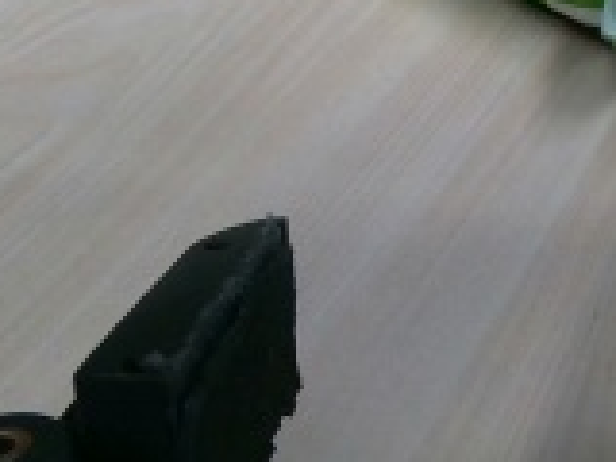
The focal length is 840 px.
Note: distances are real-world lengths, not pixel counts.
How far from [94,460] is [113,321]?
119 millimetres

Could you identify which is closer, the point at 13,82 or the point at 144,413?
the point at 144,413

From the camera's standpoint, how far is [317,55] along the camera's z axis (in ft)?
0.790

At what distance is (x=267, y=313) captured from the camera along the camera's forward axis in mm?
93

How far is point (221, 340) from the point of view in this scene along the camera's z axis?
8.0 cm

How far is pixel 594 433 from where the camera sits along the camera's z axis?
16.4cm

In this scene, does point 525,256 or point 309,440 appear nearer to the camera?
point 309,440

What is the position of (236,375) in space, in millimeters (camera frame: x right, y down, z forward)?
(-6, 14, 84)

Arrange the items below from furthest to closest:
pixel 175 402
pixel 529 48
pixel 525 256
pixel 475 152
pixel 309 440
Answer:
pixel 529 48
pixel 475 152
pixel 525 256
pixel 309 440
pixel 175 402

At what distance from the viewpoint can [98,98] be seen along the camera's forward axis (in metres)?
0.236

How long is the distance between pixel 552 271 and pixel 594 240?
0.015m

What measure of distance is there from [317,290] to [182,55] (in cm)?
8.9

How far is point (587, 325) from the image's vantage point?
7.08 inches

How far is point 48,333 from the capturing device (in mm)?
192

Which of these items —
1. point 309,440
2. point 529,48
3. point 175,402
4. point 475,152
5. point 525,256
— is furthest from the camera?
point 529,48

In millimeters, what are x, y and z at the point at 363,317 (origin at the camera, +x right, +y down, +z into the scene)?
(13, 19, 187)

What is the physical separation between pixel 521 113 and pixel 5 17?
0.149 m

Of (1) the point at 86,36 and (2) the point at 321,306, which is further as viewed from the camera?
(1) the point at 86,36

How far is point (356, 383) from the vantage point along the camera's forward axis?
6.97 inches

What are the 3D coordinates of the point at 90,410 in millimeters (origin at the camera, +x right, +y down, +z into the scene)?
(-17, 15, 75)

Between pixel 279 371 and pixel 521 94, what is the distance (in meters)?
0.153

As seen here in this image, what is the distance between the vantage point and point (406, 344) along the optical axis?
7.14 inches

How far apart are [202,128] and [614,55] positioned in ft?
0.389
